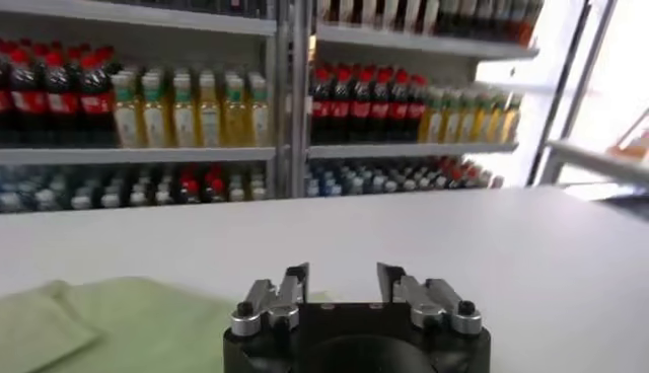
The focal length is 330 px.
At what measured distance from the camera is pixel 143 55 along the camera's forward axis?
1.120 metres

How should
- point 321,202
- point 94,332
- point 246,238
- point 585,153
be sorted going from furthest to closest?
1. point 585,153
2. point 321,202
3. point 246,238
4. point 94,332

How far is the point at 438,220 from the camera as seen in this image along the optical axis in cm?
52.8

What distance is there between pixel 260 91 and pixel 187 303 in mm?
781

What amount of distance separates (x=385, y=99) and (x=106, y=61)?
838 millimetres

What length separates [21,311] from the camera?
0.964 feet

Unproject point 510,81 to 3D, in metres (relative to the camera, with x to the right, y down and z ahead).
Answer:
(1.074, -0.615, 1.917)

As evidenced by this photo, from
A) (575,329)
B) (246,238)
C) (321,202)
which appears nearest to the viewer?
(575,329)

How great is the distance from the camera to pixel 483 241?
481 millimetres

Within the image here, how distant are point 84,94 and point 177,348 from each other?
0.849 meters

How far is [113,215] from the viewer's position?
45.5cm

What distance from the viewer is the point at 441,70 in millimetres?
1519

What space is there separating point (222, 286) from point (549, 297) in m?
0.369

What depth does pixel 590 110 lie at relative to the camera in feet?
7.593

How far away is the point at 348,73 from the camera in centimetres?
106.3

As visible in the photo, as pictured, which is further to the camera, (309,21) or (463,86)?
(463,86)

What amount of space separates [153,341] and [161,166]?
3.358 ft

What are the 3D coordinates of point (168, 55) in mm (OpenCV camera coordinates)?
(-547, -460, 1148)

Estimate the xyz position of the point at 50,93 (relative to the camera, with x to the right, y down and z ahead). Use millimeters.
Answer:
(-694, -236, 827)

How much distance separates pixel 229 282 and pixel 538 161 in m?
1.351

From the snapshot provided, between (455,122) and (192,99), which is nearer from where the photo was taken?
(192,99)

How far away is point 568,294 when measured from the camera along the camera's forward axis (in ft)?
1.271

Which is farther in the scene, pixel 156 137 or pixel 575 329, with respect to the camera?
pixel 156 137
